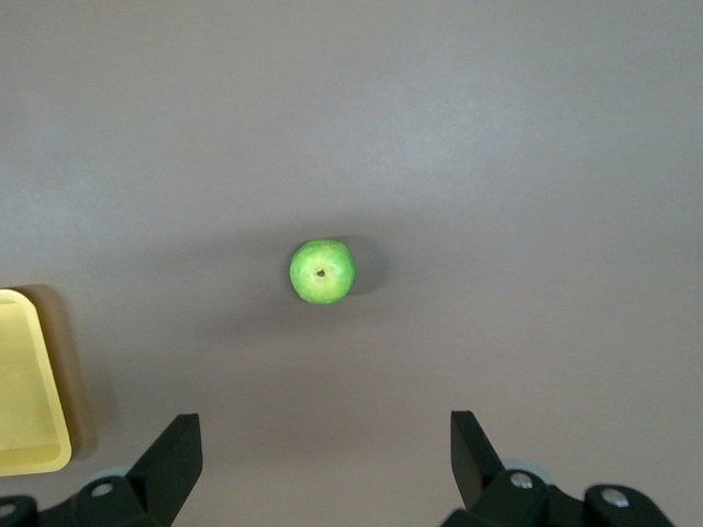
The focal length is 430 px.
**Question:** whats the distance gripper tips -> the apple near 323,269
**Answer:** About 32.4 cm.

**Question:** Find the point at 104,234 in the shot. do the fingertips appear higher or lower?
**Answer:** Lower.

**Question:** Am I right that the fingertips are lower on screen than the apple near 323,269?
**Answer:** Yes.

